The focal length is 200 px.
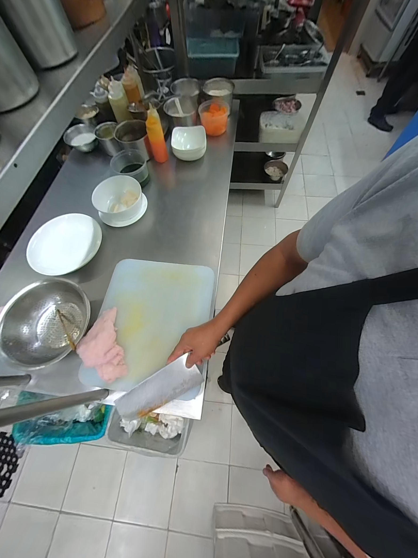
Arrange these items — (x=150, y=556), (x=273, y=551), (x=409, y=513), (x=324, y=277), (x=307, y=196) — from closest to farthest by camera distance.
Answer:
1. (x=409, y=513)
2. (x=324, y=277)
3. (x=273, y=551)
4. (x=150, y=556)
5. (x=307, y=196)

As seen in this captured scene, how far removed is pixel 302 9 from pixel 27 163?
202.0 cm

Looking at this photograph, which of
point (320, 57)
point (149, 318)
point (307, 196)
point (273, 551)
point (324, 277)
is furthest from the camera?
point (307, 196)

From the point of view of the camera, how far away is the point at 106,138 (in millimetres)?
904

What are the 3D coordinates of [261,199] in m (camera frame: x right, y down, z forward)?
(0.481, -0.725, 1.795)

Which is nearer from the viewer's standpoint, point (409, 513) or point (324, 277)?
point (409, 513)

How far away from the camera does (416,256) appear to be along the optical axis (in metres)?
0.147

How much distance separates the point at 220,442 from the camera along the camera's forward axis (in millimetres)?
1160

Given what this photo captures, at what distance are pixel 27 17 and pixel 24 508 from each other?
6.216 feet

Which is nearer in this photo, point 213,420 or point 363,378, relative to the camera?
point 363,378

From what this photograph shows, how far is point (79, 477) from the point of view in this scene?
1104mm

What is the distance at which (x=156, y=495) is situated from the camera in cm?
109.6

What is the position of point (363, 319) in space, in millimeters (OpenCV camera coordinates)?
(130, 34, 166)

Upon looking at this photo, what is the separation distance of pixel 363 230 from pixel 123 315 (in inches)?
24.09

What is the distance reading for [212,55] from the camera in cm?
102.0

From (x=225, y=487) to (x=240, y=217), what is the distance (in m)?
1.912

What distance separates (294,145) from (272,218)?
57.0cm

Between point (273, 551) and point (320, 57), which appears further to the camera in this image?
point (320, 57)

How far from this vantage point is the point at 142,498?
107.6 centimetres

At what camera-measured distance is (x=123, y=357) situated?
1.800 feet

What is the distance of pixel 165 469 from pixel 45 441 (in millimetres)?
679

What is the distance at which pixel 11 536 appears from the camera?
100.6 cm

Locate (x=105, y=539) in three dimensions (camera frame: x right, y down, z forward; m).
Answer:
(-0.528, 1.327, 1.009)
